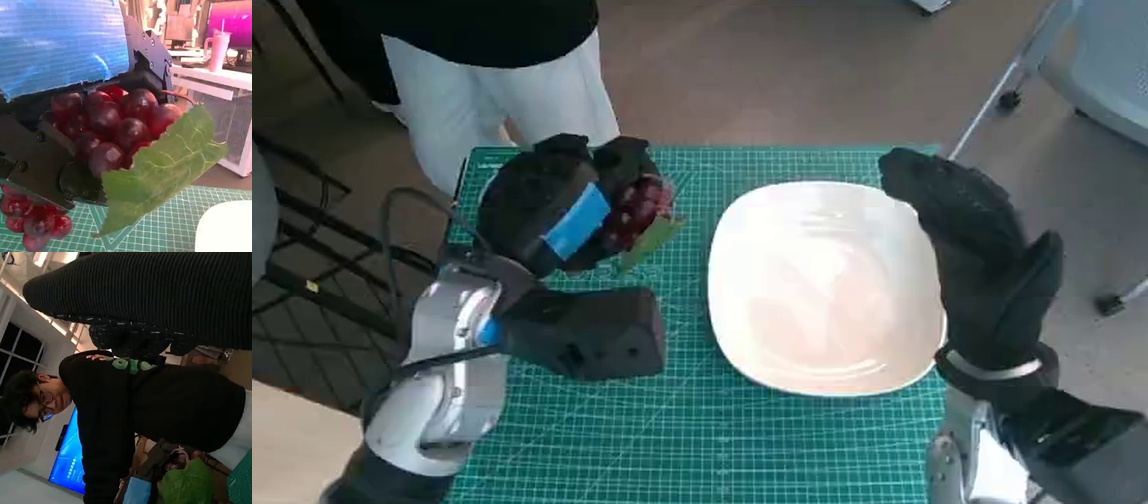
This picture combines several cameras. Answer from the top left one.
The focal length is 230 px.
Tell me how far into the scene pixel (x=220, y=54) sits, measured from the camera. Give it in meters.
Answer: 1.321
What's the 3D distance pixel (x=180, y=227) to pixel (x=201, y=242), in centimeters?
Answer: 9.3
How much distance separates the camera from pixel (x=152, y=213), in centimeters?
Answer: 33.4
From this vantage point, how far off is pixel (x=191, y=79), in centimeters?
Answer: 141.9
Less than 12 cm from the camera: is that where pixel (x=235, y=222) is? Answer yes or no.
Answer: no
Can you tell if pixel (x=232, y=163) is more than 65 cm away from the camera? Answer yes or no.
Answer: yes
